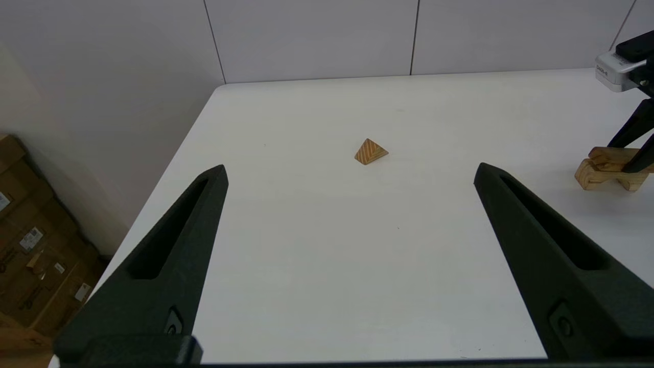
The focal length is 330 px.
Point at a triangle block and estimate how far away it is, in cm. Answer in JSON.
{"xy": [371, 151], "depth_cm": 47.0}
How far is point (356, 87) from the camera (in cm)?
66.4
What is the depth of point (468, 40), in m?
0.655
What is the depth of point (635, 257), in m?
0.333
